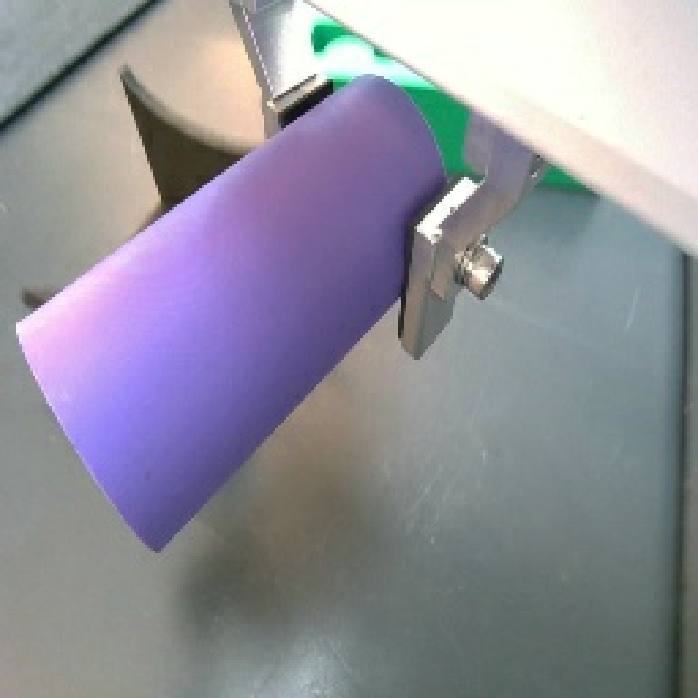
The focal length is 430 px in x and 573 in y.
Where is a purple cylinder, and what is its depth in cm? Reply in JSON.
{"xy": [181, 353], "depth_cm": 9.2}
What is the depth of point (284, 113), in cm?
12.8
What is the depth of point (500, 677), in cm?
17.1
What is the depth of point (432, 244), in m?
0.10
